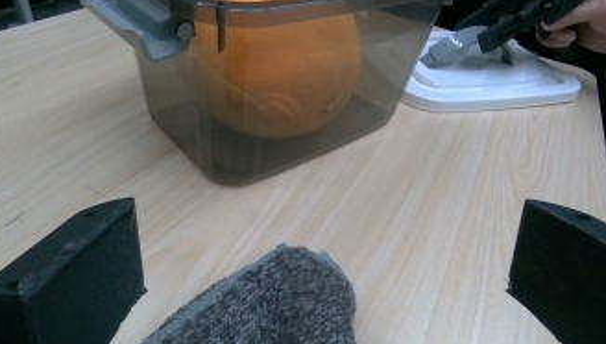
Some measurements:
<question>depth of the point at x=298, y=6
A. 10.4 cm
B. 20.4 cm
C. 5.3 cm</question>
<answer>B</answer>
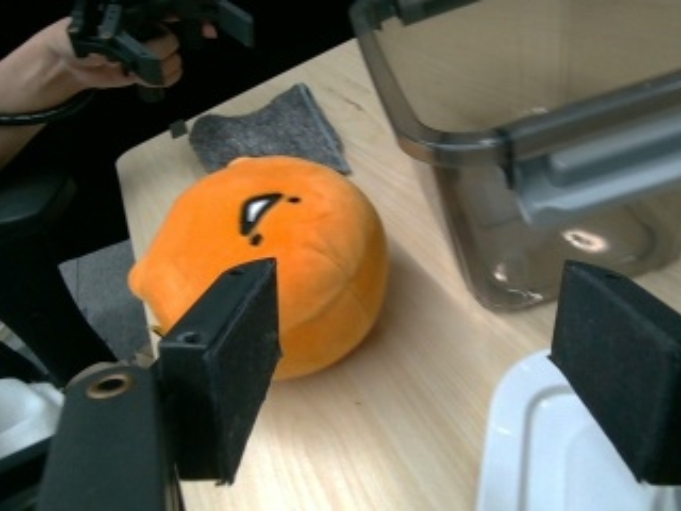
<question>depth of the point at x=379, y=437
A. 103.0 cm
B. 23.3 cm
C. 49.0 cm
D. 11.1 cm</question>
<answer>B</answer>
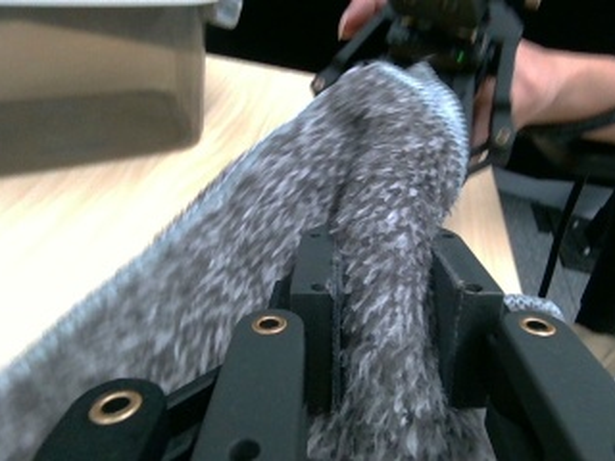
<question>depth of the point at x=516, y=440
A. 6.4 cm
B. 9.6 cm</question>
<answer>A</answer>
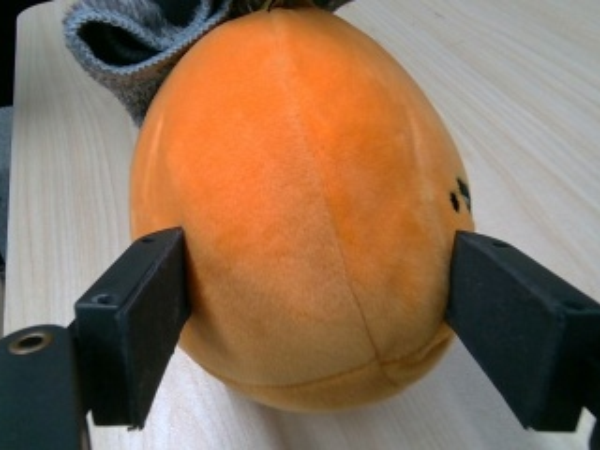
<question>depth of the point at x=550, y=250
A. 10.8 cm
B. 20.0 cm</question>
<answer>B</answer>
